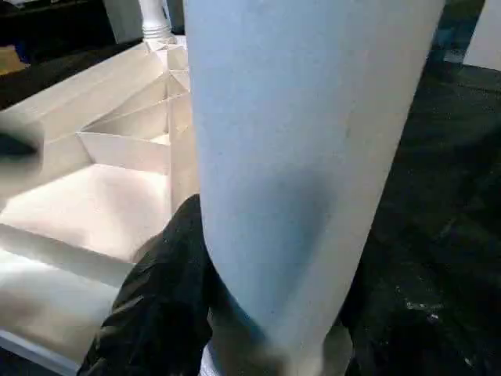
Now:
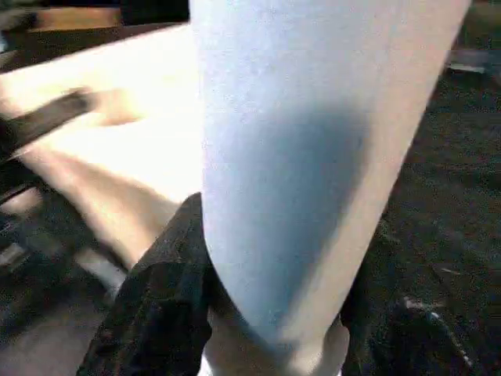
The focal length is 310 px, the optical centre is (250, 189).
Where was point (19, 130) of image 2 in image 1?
out of view
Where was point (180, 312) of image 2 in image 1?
on the gripper
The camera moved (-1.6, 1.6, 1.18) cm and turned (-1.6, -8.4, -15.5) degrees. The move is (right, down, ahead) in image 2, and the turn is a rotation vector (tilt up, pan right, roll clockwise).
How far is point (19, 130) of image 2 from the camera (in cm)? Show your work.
Same point in image 1: out of view, so can't triangulate
Depth ≈ 18.2 cm
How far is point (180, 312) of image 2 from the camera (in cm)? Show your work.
Same point in image 1: it moves with the camera, so can't triangulate
Depth ≈ 6.4 cm
